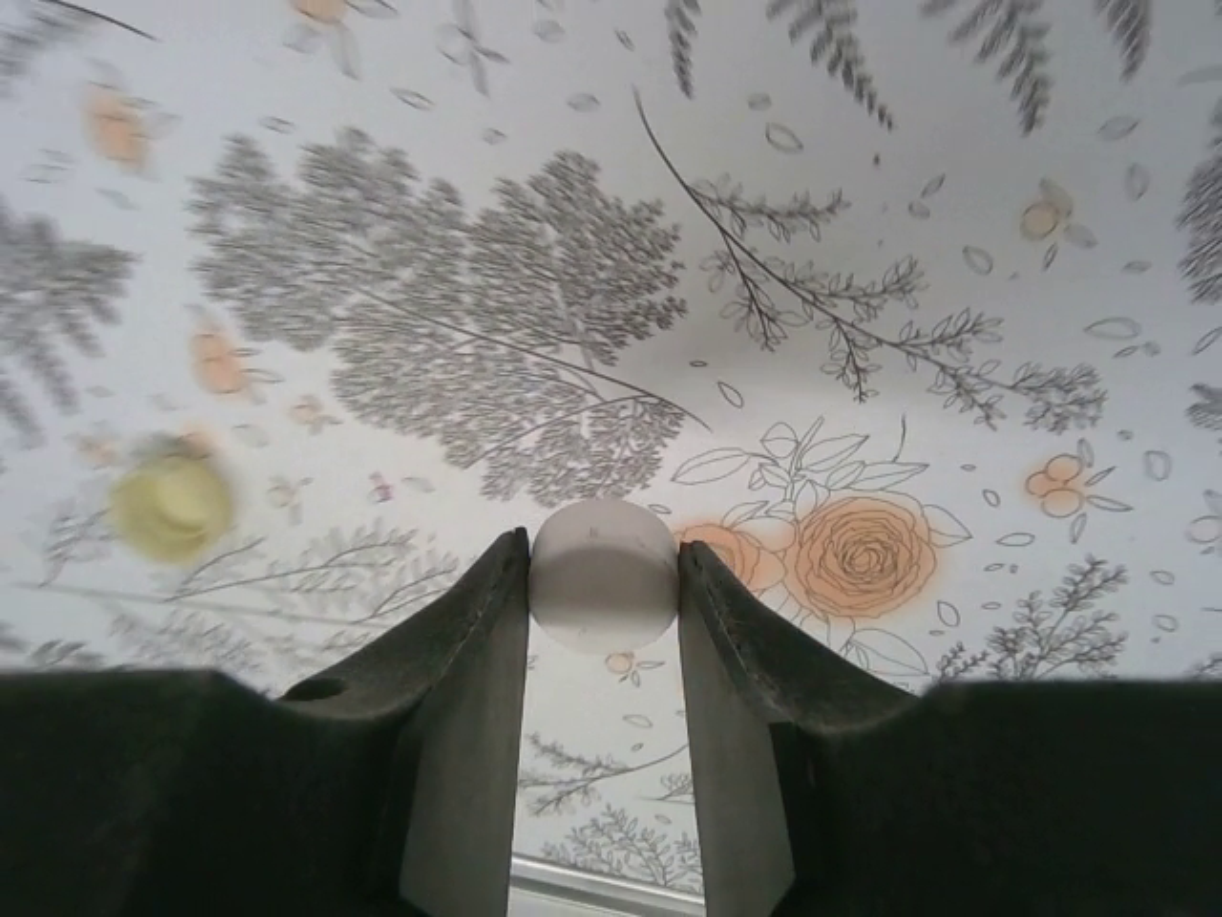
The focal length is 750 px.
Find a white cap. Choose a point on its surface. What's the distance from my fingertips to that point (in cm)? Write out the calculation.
Where the fingertips would meet: at (605, 552), depth ~ 14.9 cm
White cap: at (606, 562), depth ~ 13.7 cm
Ahead = object depth - fingertip depth = 13.7 - 14.9 = -1.2 cm
Right of the fingertips ~ 0.0 cm
Down from the fingertips ~ 0.0 cm
Total distance = sqrt(ahead**2 + right**2 + down**2) = sqrt((-1.2)**2 + 0.0**2 + 0.0**2) = 1.2 cm
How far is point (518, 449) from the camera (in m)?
0.20
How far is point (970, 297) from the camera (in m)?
0.17
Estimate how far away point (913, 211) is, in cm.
16.5
